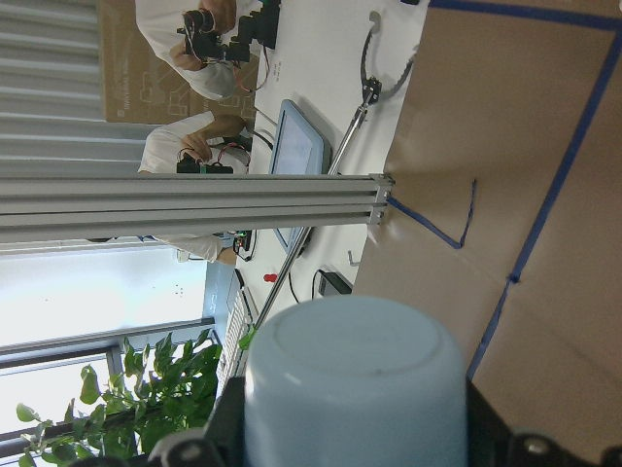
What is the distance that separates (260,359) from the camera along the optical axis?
0.11m

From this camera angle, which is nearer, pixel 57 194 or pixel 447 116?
pixel 57 194

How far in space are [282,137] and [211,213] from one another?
54.0cm

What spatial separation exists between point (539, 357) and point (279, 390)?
1.352ft

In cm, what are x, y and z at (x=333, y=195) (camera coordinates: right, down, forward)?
(2.6, -4.9, 56.9)

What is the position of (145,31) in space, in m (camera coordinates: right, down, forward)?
(-0.512, -0.616, 1.377)

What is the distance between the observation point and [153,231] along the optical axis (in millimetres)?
478

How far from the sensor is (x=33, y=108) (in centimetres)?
285.8

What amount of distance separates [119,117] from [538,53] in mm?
2662

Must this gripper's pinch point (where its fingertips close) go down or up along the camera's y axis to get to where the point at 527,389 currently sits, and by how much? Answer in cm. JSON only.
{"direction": "down", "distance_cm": 9.8}

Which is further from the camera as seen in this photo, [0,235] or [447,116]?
[447,116]

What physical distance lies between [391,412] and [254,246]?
118.3 cm

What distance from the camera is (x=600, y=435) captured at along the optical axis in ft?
1.27

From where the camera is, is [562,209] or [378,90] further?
[378,90]

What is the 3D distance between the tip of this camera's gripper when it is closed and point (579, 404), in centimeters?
34.6

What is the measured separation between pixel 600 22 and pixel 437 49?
186 mm

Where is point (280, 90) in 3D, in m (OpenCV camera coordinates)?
(-0.077, -0.337, 1.071)

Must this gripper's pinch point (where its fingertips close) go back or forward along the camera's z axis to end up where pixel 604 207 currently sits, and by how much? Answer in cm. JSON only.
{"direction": "forward", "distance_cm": 21.4}

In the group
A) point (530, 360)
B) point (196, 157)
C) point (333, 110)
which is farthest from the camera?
point (196, 157)

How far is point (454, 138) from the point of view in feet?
1.68

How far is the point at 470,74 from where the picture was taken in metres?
0.49

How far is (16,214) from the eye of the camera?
408mm

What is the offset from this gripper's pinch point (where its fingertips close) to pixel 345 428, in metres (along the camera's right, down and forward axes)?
(-0.005, -0.017, -0.065)

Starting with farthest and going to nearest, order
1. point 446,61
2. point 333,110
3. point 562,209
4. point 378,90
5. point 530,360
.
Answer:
point 333,110 → point 378,90 → point 446,61 → point 530,360 → point 562,209

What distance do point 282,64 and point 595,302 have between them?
861mm

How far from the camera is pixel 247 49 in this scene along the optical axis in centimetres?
108.1

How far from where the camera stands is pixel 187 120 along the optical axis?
60.94 inches
